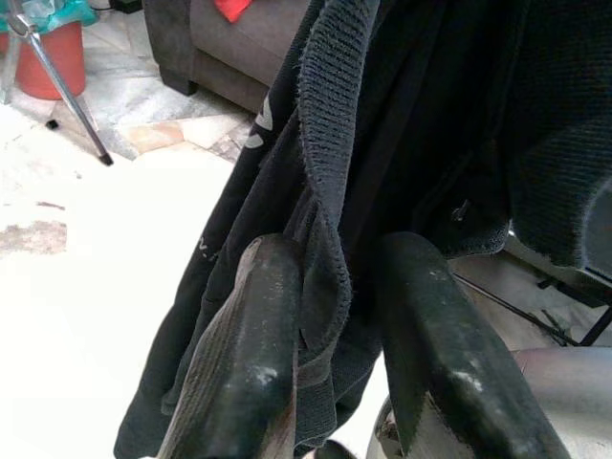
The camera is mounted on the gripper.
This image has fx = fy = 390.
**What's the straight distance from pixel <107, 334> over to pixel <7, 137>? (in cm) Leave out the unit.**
65.5

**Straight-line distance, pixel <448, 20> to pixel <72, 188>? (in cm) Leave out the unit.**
109.2

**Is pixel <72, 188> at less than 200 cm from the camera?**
yep

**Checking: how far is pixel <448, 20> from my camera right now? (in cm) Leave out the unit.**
9.6

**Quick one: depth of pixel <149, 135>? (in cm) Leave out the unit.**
117.4

